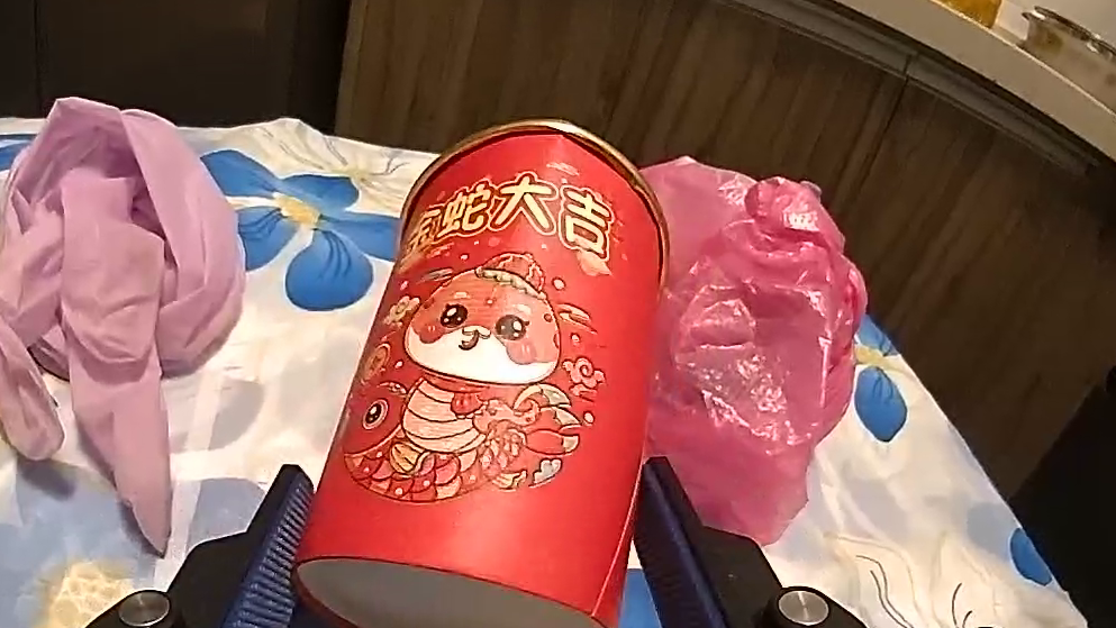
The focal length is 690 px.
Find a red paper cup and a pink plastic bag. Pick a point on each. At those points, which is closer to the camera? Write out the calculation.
Red paper cup: pixel (480, 478), depth ≈ 9.2 cm
Pink plastic bag: pixel (761, 306), depth ≈ 16.0 cm
Depths: 9.2 < 16.0
Answer: red paper cup
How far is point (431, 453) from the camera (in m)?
0.095
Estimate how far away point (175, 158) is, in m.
0.168
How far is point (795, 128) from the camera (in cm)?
66.1
